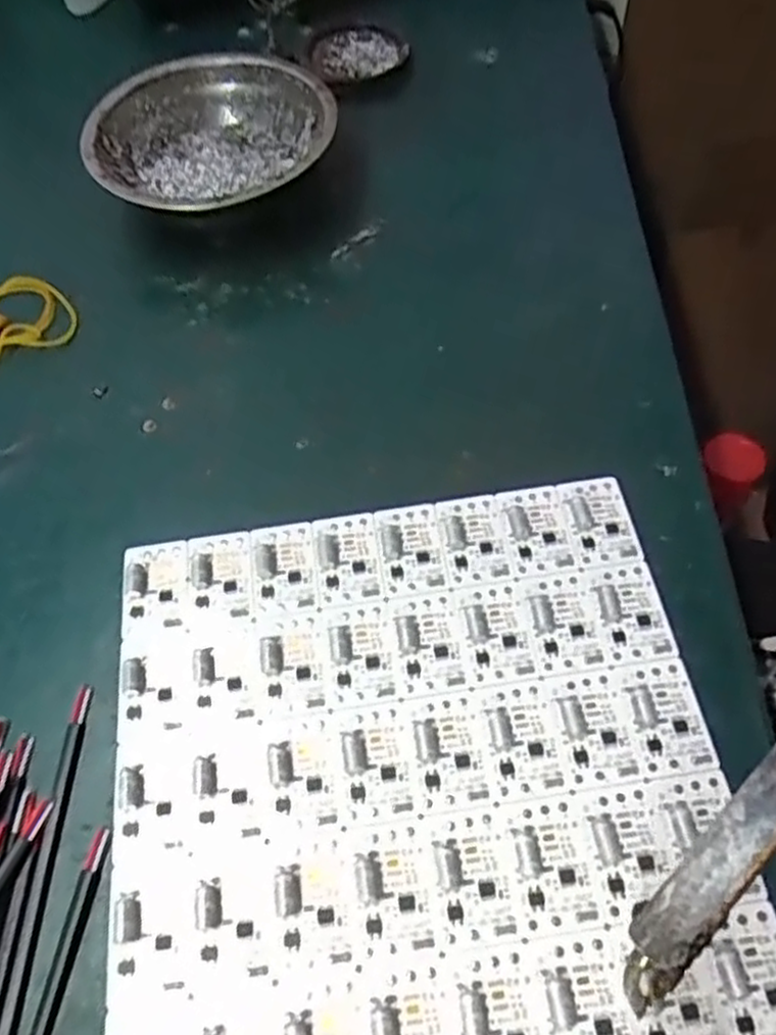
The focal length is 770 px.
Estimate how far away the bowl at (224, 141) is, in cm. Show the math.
Endpoints: (81, 161), (336, 101)
Real size ≈ 13.8 cm
Size in pixels = √((336 - 81)² + (161 - 101)²) = 262 px
Depth = focal length × real size / size in pixels = 770 × 13.8 / 262 = 40.6 cm
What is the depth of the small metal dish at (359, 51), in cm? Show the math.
Endpoints: (309, 64), (407, 43)
Real size ≈ 6.1 cm
Size in pixels = √((407 - 309)² + (64 - 43)²) = 100 px
Depth = focal length × real size / size in pixels = 770 × 6.1 / 100 = 47.0 cm
